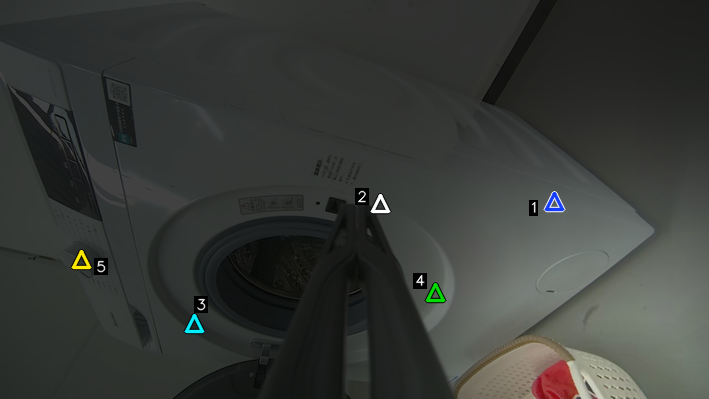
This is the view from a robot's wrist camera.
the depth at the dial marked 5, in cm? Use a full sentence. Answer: The z-distance from the camera to the dial marked 5 is 37.2 cm.
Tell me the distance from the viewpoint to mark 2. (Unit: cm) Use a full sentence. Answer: The image puts mark 2 at a depth of 32.7 cm.
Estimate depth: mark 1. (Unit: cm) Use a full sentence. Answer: Looking through the camera, mark 1 is about 34.0 cm away.
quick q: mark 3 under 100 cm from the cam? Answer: Yes
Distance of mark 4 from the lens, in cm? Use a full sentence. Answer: The estimated depth of mark 4 from the camera is 47.6 cm.
